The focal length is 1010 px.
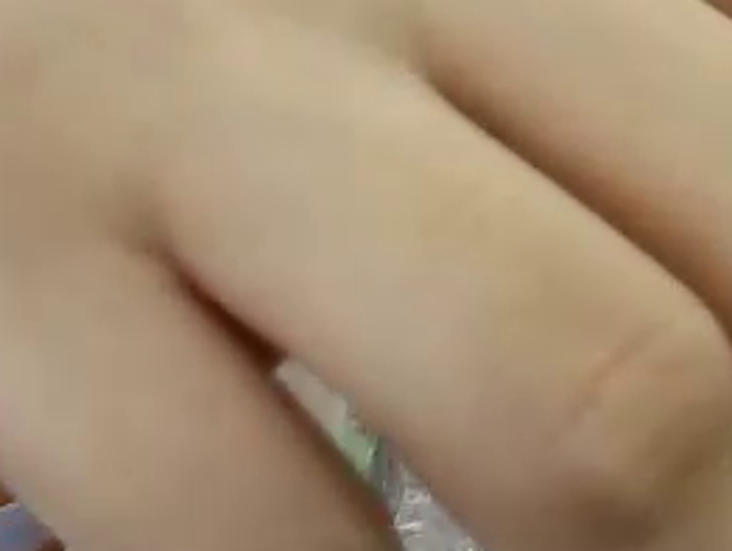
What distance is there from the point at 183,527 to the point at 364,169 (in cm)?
3.0

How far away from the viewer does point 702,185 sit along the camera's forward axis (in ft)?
0.24

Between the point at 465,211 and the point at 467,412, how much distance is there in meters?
0.01

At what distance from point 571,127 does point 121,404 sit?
0.04 meters

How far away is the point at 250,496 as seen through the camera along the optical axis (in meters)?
0.07

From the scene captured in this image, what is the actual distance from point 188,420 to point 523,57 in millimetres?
38

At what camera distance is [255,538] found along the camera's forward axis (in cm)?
7.3

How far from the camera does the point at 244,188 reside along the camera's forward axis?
7.2cm

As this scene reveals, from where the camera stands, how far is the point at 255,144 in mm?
72

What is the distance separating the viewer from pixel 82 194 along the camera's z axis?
0.08 metres

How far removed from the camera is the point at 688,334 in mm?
68

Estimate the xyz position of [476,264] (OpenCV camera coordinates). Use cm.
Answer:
(0.7, -0.1, 6.8)

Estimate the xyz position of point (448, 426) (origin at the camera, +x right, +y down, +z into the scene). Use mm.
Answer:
(5, 10, 69)

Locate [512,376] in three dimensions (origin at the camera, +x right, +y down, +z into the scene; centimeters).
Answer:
(1.0, 0.7, 6.7)

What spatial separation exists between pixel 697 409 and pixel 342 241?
0.03 m

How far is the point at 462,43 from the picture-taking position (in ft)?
0.25

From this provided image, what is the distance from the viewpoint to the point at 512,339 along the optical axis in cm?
6.7

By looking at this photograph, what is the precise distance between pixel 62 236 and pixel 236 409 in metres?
0.02
